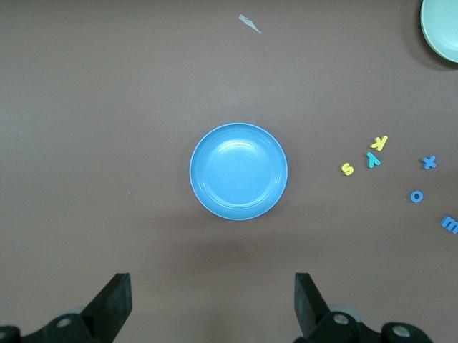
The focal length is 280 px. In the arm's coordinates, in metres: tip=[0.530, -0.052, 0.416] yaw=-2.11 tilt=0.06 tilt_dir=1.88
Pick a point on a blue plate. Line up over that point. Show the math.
Blue plate: pixel (237, 166)
Where the gripper would land: (234, 178)
Gap right in the picture ~ 0.008 m
Gap up in the picture ~ 0.025 m
Picture right, in the arm's axes = (cos(yaw), sin(yaw)) = (cos(-2.11), sin(-2.11)) = (-0.513, -0.858)
Picture up, in the arm's axes = (-sin(yaw), cos(yaw)) = (0.858, -0.513)
Move = gap right * picture right + gap up * picture up = 0.008 * (-0.513, -0.858) + 0.025 * (0.858, -0.513) = (0.017, -0.020) m
Target = tip + move = (0.530, -0.052) + (0.017, -0.020) = (0.547, -0.072) m
Length of the move = sqrt(0.017**2 + (-0.020)**2) = 0.026 m
Lined up to begin with (within 0.02 m)? 0.026 >= 0.02, so no
